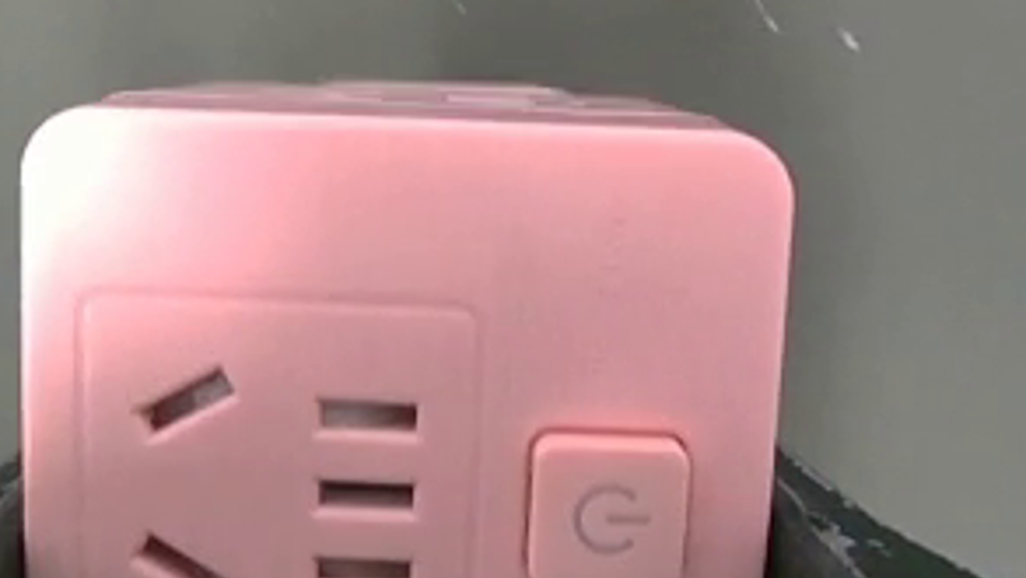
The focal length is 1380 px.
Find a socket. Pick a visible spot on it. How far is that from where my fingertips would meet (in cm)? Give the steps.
Where the fingertips would meet: at (403, 440), depth ≈ 14.9 cm
Socket: at (404, 366), depth ≈ 10.7 cm
Ahead = object depth - fingertip depth = 10.7 - 14.9 = -4.2 cm
Right of the fingertips ≈ 0.1 cm
Down from the fingertips ≈ -1.1 cm
Straight-line distance = √(ahead² + right² + down²) = √((-4.2)² + 0.1² + (-1.1)²) = 4.3 cm
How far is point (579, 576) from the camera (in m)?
0.107
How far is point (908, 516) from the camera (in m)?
0.208
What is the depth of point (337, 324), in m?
0.107
